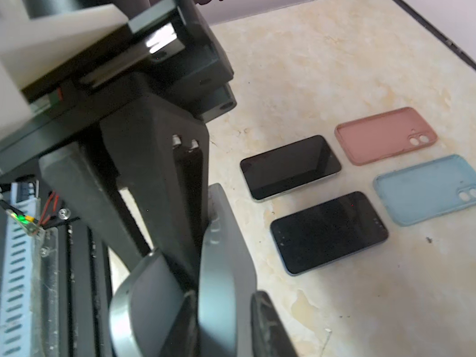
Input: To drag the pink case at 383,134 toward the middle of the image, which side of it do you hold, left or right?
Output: left
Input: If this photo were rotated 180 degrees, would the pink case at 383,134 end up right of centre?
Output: no
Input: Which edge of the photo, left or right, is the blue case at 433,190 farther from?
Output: left
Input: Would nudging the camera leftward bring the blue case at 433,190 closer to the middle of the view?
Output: no
